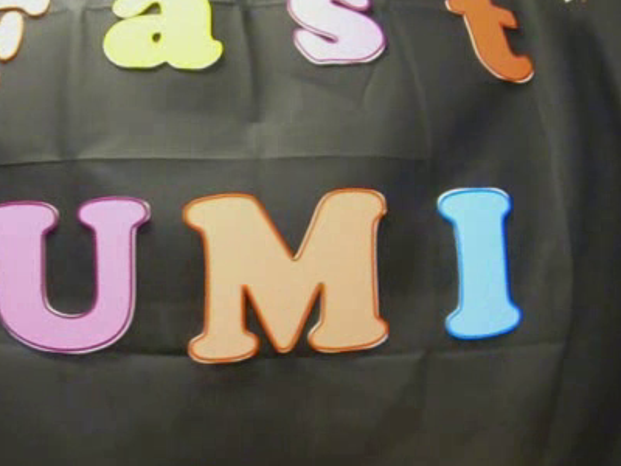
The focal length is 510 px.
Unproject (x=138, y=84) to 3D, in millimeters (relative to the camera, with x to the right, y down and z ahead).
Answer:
(-305, -326, 864)

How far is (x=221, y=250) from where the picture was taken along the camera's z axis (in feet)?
2.616

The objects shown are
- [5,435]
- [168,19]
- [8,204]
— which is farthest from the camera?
[168,19]

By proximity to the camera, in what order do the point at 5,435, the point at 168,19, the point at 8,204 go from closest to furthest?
the point at 5,435 < the point at 8,204 < the point at 168,19

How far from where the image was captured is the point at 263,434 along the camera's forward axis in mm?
762

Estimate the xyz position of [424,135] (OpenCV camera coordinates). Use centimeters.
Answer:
(22.6, -19.4, 89.3)

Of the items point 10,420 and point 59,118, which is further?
point 59,118

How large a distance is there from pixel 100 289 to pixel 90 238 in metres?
0.104

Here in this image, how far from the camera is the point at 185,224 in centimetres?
80.7

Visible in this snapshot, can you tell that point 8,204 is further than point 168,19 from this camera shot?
No

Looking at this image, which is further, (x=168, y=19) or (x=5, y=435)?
(x=168, y=19)

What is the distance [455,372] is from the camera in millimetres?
835

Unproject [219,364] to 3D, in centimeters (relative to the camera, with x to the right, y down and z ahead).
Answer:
(-13.7, 24.0, 76.7)

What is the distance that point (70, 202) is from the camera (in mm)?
790

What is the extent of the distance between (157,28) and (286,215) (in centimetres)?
50.5

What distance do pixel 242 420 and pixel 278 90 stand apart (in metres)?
0.649

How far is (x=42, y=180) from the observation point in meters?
0.792

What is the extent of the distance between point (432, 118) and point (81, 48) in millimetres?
713

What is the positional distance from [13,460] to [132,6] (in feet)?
3.473

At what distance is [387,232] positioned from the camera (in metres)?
0.848

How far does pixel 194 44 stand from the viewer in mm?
900

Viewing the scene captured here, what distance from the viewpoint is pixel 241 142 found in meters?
0.853

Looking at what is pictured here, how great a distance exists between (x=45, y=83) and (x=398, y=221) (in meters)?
0.737
